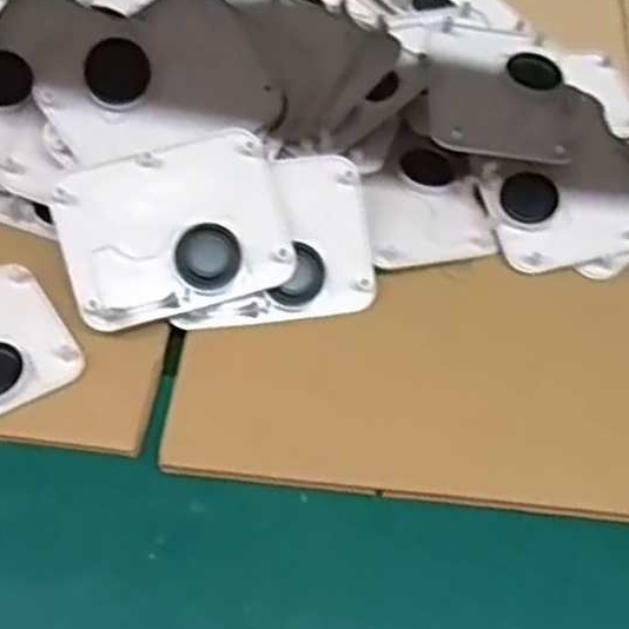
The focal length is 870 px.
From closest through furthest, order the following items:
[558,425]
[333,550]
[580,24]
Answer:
[333,550] → [558,425] → [580,24]

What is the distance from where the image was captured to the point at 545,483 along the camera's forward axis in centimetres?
46.6

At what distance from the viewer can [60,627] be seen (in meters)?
0.403

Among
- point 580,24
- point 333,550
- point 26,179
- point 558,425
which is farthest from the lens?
point 580,24

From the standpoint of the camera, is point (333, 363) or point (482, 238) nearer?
point (333, 363)

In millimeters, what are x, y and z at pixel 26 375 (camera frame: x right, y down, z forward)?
(-157, 33, 473)

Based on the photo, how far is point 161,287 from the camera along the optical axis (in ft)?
1.633

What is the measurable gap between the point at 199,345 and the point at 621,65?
415mm

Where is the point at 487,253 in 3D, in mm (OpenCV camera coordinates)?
(111, -39, 566)

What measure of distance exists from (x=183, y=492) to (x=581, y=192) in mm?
320

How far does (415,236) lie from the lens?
22.01 inches

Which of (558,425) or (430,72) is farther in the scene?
(430,72)

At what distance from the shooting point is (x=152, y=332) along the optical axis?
1.658 feet

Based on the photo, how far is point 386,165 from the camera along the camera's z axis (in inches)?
23.08

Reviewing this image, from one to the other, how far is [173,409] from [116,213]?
12.0 cm

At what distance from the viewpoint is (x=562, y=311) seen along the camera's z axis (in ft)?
1.785

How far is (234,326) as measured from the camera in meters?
0.514

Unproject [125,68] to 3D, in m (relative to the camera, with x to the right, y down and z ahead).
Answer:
(-0.112, -0.145, 0.522)

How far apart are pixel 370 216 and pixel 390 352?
93 mm

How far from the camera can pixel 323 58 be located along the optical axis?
57.8 centimetres

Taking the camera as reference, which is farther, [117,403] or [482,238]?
[482,238]

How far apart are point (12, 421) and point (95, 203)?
133mm

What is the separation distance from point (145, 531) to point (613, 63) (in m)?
0.505
